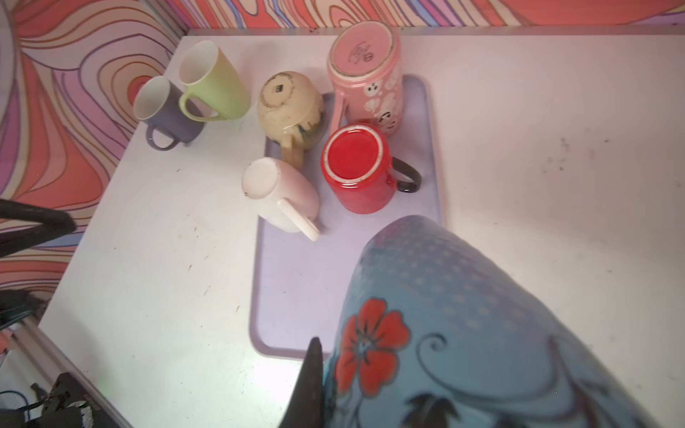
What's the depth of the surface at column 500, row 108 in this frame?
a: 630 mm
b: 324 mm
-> b
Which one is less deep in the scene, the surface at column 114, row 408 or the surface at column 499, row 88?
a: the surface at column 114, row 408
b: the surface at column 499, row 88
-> b
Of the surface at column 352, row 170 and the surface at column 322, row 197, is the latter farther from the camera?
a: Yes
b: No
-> a
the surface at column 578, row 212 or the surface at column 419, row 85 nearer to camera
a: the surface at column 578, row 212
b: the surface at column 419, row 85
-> a
